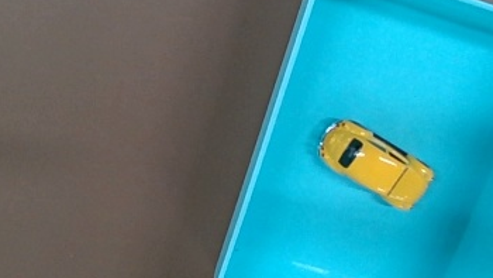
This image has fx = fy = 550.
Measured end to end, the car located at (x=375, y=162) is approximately 103 mm.
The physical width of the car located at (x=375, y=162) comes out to 43 mm.
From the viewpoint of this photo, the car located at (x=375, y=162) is 471 mm away.
